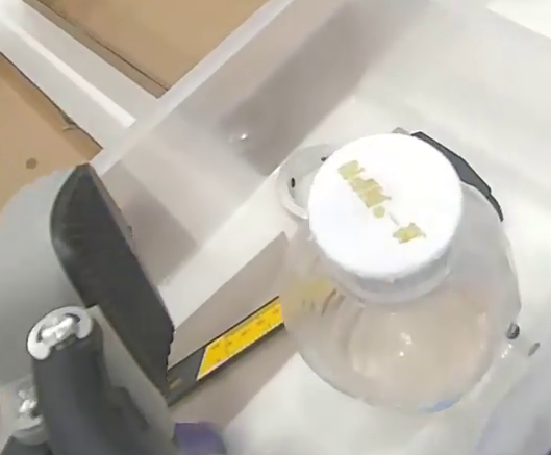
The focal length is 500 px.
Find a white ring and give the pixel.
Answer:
(293, 186)

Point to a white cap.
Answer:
(384,212)

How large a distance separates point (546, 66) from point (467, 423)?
0.553ft

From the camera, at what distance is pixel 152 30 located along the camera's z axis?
1.304 feet

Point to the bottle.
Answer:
(398, 318)

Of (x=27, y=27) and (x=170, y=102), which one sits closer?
(x=170, y=102)

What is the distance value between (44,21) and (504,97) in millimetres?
393

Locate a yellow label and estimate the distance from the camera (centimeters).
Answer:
(227,344), 27.2 centimeters

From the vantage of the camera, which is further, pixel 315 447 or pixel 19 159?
pixel 19 159

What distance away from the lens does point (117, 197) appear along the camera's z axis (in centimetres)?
24.0

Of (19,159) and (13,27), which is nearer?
(19,159)

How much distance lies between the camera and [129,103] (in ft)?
1.23

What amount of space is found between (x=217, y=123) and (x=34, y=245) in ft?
0.55

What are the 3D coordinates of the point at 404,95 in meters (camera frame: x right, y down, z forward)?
(0.083, -0.085, 0.309)

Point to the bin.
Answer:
[533, 59]

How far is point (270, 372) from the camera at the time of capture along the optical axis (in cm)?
27.0

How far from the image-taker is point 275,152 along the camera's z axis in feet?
1.02

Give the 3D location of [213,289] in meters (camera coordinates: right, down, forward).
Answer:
(-0.035, 0.035, 0.297)

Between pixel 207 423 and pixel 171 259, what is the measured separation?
0.09 meters

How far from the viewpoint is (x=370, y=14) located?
10.31 inches

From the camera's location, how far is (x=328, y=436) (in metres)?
0.25

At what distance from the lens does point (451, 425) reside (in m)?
0.23
